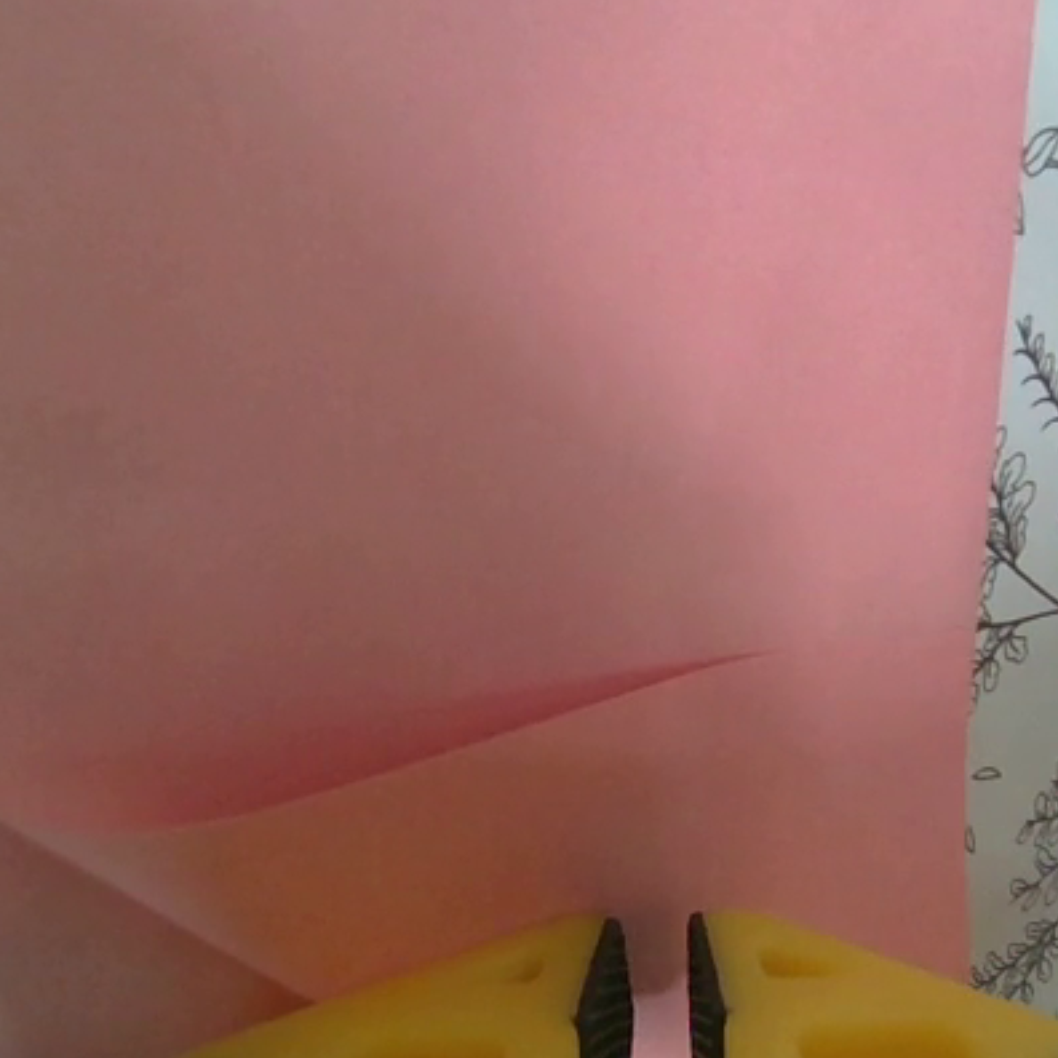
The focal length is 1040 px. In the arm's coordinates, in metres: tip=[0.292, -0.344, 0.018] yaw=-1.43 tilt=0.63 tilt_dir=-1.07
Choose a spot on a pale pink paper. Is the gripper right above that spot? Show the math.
Pale pink paper: at (394, 386)
Where the gripper would land: (638, 943)
Error right in the image ≈ -0.020 m
Error up in the image ≈ 0.051 m
Image right, in the arm's axes = (cos(yaw), sin(yaw)) = (cos(-1.43), sin(-1.43)) = (0.140, -0.990)
Image up, in the arm's axes = (-sin(yaw), cos(yaw)) = (0.990, 0.140)
Move = error right · image right + error up · image up = -0.020 · (0.140, -0.990) + 0.051 · (0.990, 0.140) = (0.048, 0.027) m
Goal = tip + move = (0.292, -0.344) + (0.048, 0.027) = (0.340, -0.317) m
Length of the move = √(0.048² + 0.027²) = 0.055 m
Lined up (within 0.02 m)? 0.055 ≥ 0.02, so no
